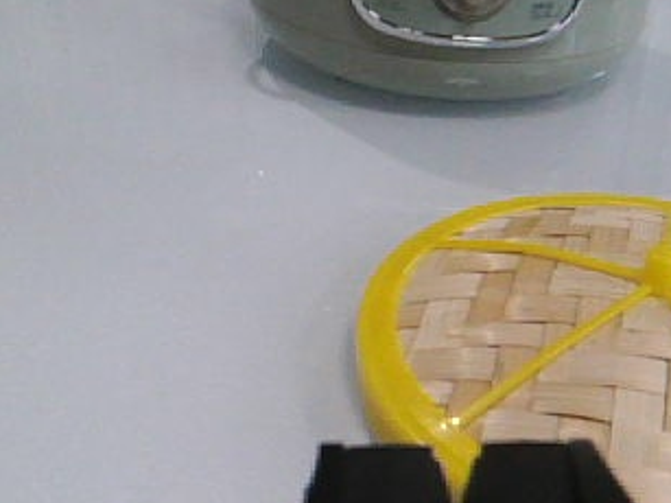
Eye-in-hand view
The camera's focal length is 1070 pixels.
### Which one is more in the foreground, the point at (525,117) or the woven lid near (661,372)?
woven lid near (661,372)

### Of the point at (265,482) and the point at (599,5), which sits deeper in the scene?
point at (599,5)

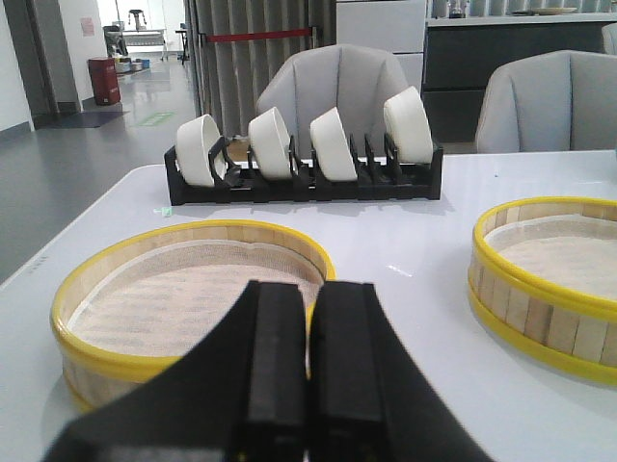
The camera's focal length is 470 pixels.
### Which one is more in the foreground, the point at (313,182) or the point at (499,297)?
point at (499,297)

### Of the point at (332,69) and the point at (181,240), which sits deeper in the scene?
point at (332,69)

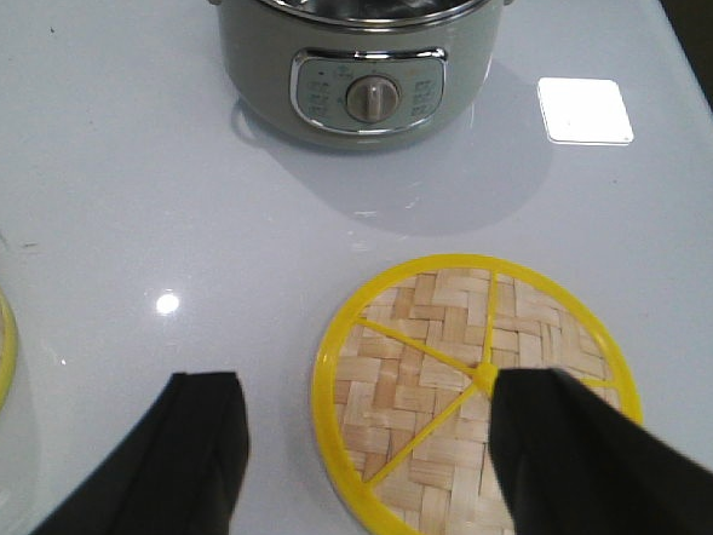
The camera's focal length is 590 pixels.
### Which one is more in the foreground, the point at (406,283) or the point at (16,91)?
point at (406,283)

### Of the woven yellow-rimmed lid near (454,395) and the point at (575,165), which sits deeper in the scene?
point at (575,165)

